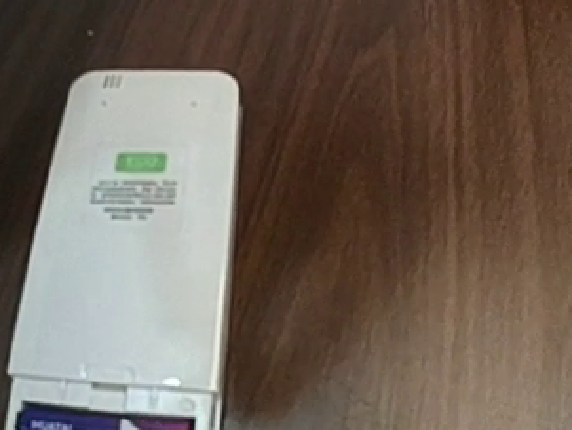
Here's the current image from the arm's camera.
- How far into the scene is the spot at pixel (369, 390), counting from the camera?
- about 16.8 centimeters
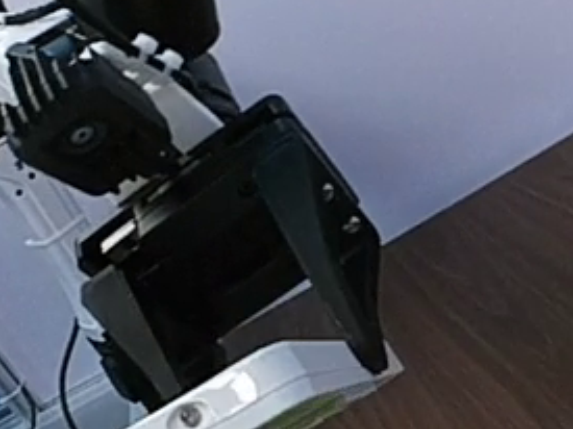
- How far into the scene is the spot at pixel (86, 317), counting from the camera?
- about 64.0 centimeters
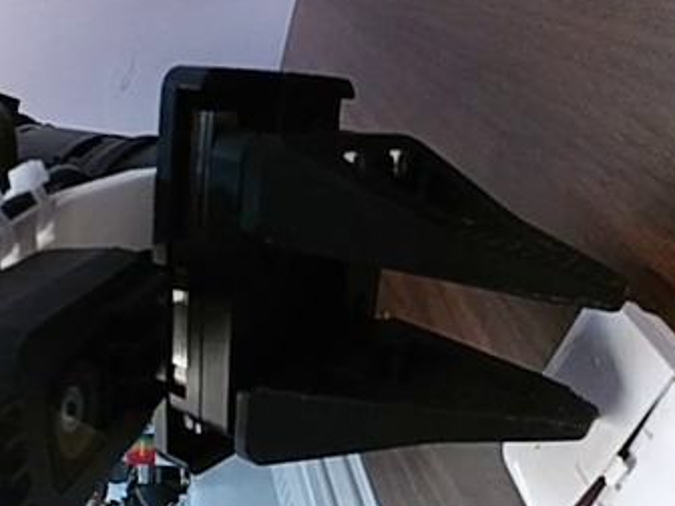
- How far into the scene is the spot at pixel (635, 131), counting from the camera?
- about 16.7 centimeters
